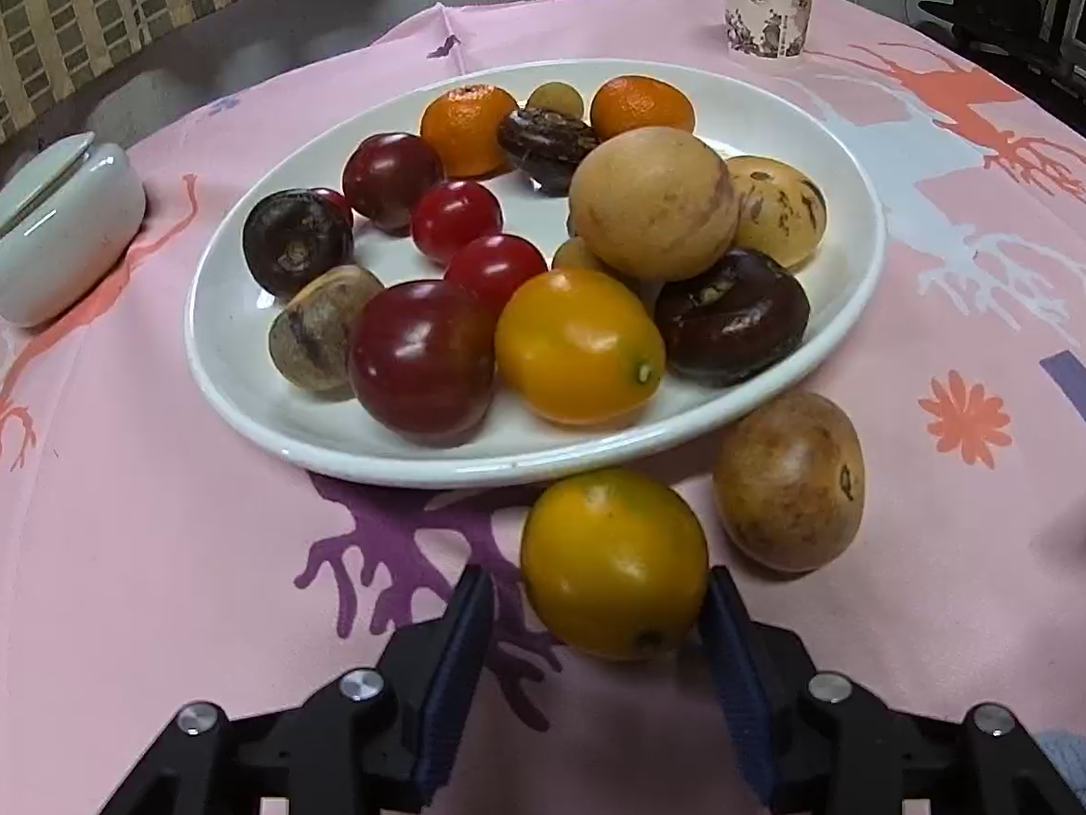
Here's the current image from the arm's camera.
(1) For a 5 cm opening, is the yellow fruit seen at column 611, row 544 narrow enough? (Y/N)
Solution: Y.
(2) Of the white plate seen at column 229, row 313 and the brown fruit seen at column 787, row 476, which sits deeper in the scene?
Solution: white plate
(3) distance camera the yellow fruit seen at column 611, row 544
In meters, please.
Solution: 0.100
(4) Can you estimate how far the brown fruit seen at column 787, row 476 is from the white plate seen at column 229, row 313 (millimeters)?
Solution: 190
